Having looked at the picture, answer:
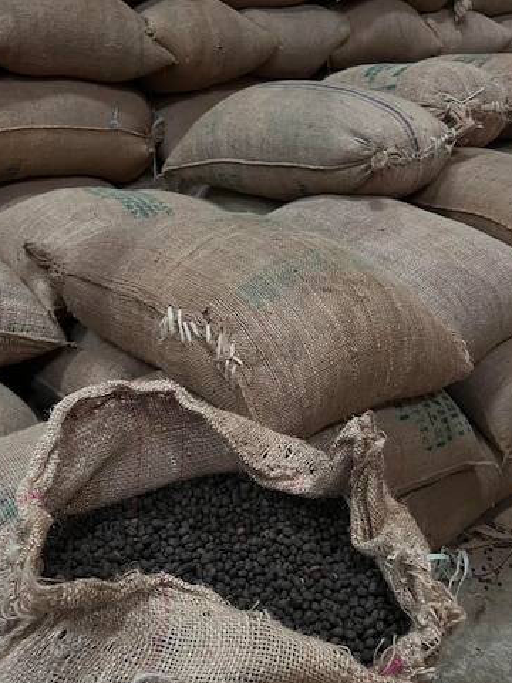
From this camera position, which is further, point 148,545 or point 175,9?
point 175,9

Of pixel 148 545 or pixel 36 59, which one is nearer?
pixel 148 545

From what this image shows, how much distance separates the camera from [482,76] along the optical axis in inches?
65.8

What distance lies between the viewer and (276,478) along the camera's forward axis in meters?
0.73

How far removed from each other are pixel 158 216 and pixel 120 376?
0.26 metres

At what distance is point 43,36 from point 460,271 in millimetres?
962

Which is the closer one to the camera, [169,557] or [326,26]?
[169,557]

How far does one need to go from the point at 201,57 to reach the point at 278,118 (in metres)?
0.41

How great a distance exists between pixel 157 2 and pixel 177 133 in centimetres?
31

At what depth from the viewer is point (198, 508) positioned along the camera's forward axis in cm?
75

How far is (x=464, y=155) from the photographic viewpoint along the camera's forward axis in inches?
64.1

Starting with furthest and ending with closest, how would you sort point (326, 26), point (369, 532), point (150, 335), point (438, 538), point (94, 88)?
point (326, 26) → point (94, 88) → point (438, 538) → point (150, 335) → point (369, 532)

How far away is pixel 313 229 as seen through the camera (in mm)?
1358

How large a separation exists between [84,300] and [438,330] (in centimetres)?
53

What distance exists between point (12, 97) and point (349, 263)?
0.91 meters

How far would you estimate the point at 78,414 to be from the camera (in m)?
0.69

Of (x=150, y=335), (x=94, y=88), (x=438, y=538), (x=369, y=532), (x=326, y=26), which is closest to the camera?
(x=369, y=532)

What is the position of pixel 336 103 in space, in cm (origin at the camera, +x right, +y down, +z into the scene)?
(16, -47, 144)

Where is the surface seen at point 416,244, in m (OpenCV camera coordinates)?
(0.28, -0.17, 1.29)

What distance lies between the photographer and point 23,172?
63.7 inches

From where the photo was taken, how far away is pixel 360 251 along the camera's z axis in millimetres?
1297

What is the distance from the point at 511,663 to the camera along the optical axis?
1.25 meters

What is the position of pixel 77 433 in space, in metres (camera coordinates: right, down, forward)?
(-0.17, 0.08, 0.70)
